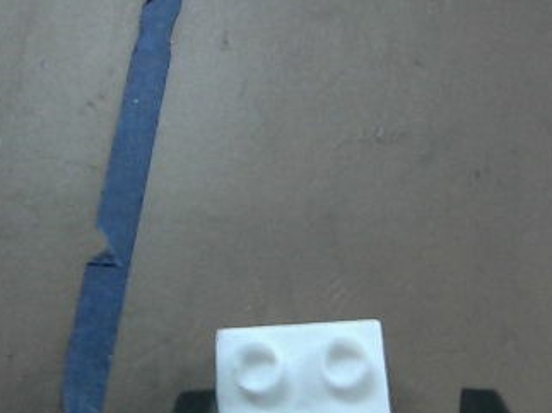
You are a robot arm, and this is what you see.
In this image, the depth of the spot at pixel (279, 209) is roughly 7.1 inches.
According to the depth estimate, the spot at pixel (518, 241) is 6.9 inches from the camera.
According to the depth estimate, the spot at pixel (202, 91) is 7.5 inches from the camera.
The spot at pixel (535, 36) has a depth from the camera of 7.5 inches.
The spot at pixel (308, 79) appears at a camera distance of 7.5 inches.
